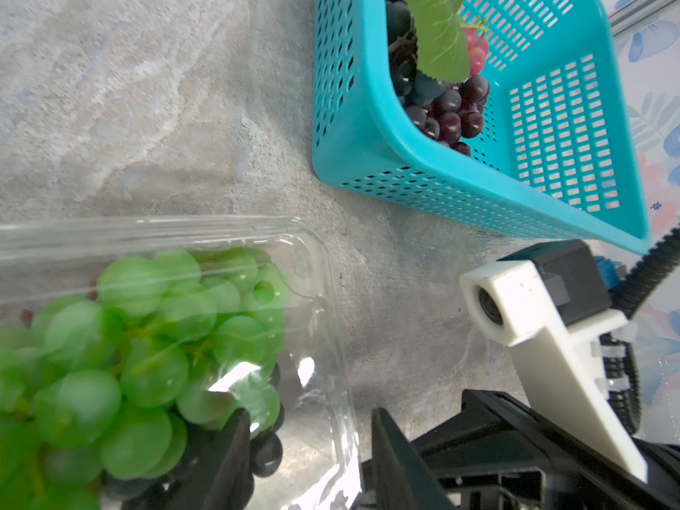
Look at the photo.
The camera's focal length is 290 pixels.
From the gripper, is the green leaf at pixel (441, 46) toward the left or right edge of the image?
right

In a straight line, is the teal basket at pixel (548, 179) more than 30 in from where the gripper's fingertips are?
no

Imagine the robot picked up the teal basket at pixel (548, 179) and placed it at the green leaf at pixel (441, 46). Would it have moved the object closer to the camera or farther from the camera?
closer

